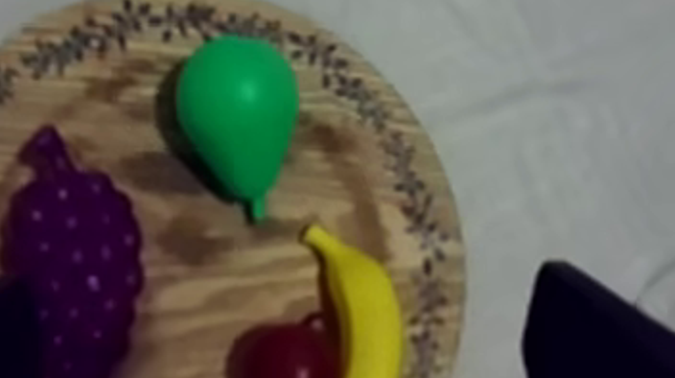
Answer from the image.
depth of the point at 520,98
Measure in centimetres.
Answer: about 50.2 cm
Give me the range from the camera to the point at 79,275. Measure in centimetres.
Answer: about 33.5 cm
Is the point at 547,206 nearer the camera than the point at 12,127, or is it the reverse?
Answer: the point at 12,127
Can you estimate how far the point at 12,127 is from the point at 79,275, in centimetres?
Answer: about 10.2 cm
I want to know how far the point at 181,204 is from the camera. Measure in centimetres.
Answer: about 40.6 cm
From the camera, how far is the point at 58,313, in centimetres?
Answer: about 33.4 cm
